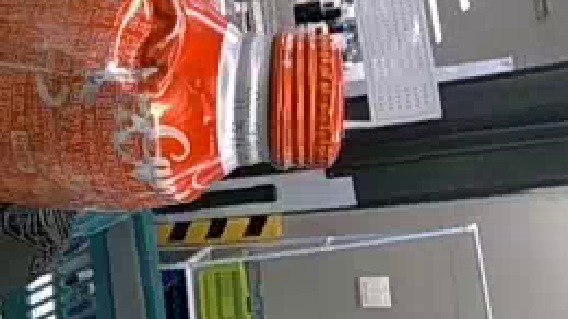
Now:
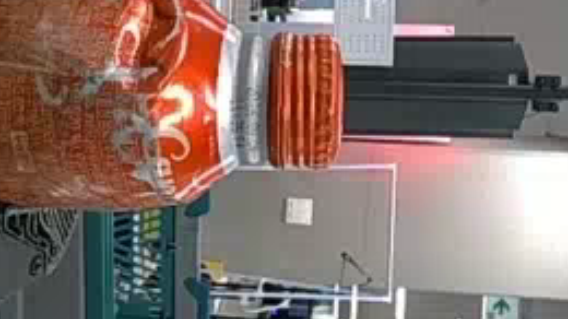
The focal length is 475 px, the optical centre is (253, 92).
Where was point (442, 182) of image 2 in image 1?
[538, 237]
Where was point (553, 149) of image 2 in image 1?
out of view
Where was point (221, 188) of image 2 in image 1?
[284, 275]
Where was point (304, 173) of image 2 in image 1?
[373, 246]
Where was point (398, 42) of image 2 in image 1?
[446, 88]
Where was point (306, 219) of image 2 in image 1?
[385, 301]
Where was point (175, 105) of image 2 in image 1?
moved
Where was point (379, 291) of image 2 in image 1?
out of view
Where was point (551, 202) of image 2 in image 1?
out of view
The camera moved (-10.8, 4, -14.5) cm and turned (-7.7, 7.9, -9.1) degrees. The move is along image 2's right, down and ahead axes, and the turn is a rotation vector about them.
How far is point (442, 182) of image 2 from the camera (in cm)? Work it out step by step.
Same point in image 1: (538, 237)
Lens distortion: small
Without the rotation = (538, 237) rotated by (7.7, -7.9, 9.1) degrees = (429, 197)
Shift in y = 197 − 182 = 15 px
Pixels from centre = 197 − 92 = 105 px
Depth = (focal length × move down − pixels from centre × move ahead) ÷ shift = (475 × 4 − 105 × (-14.5)) ÷ 15 = (1900 − (-1522.5)) ÷ 15 = 3422.5 ÷ 15 = 228.2 cm
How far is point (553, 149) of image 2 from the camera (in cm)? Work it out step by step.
Same point in image 1: out of view, so can't triangulate
Estimated depth ≈ 229.4 cm
